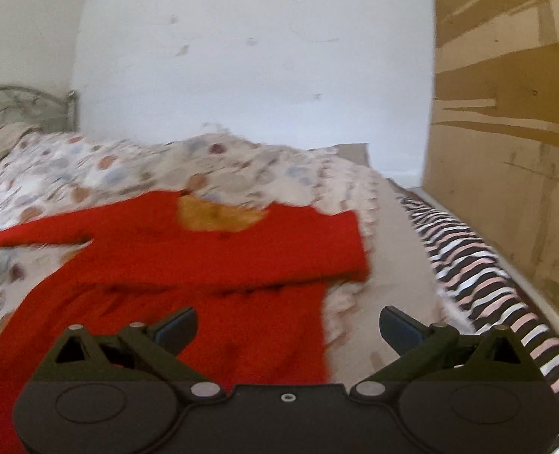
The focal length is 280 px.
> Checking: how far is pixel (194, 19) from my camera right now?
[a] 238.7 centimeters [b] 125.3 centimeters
b
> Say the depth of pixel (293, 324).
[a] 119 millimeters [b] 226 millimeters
b
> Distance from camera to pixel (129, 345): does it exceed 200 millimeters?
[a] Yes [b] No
b
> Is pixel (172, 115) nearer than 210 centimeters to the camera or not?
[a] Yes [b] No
a
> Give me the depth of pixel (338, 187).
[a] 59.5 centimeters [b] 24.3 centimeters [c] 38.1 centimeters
a
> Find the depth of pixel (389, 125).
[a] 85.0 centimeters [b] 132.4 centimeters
b
